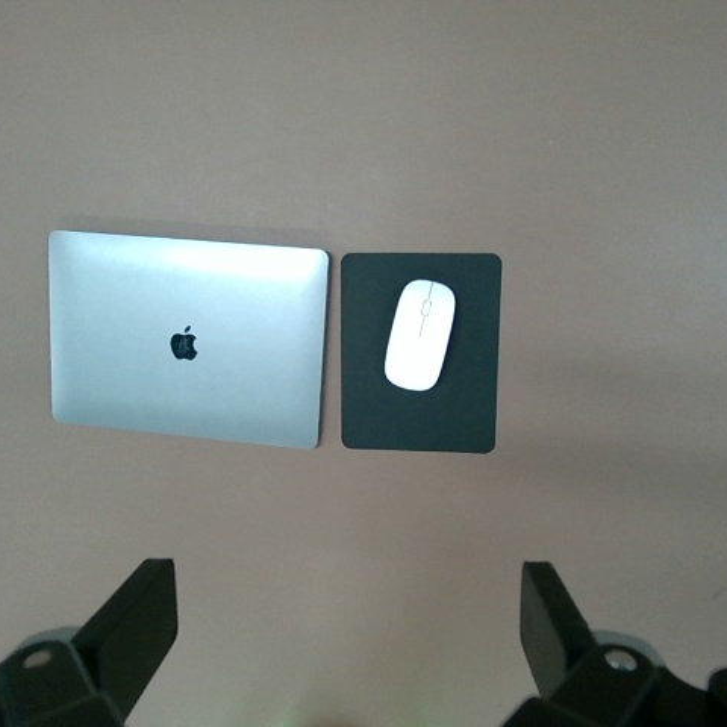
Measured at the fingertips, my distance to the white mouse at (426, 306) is 44.5 cm.
